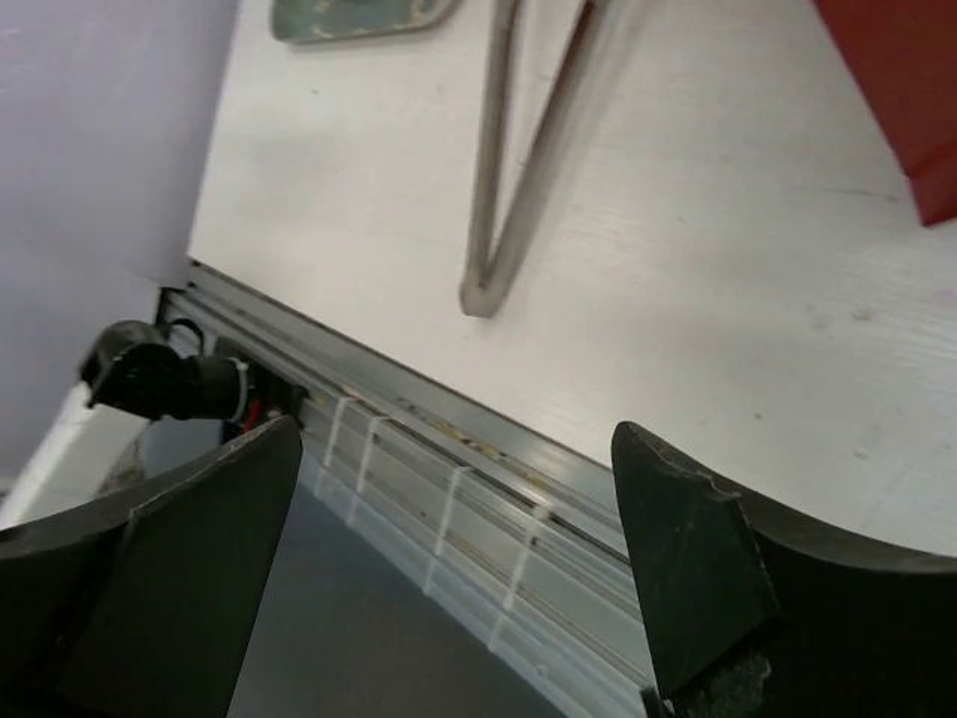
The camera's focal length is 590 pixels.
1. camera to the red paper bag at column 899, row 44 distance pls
approx. 15.8 cm
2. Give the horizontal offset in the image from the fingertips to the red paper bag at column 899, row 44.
right: 12.0 cm
